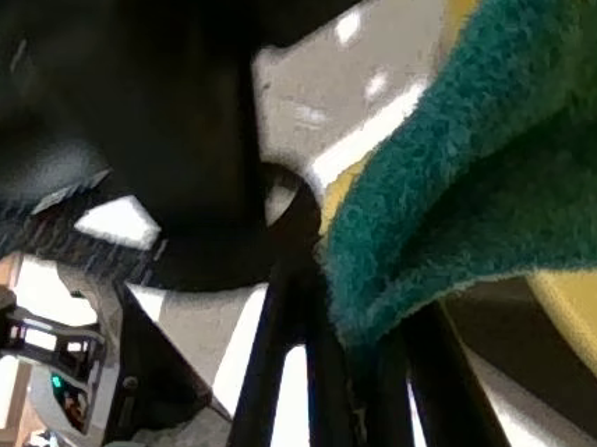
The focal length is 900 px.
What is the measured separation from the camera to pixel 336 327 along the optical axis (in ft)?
0.341

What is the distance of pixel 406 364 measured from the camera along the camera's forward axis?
0.103 m

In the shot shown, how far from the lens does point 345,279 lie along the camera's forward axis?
0.102 m

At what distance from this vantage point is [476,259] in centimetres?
10.5

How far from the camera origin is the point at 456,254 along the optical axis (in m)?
0.103

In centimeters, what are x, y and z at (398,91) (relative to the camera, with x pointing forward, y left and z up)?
(38.6, -4.1, 5.5)

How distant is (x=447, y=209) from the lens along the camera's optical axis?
0.104 meters

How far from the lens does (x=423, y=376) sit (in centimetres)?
10.1

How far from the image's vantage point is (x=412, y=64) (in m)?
0.382

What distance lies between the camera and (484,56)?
10.2 centimetres
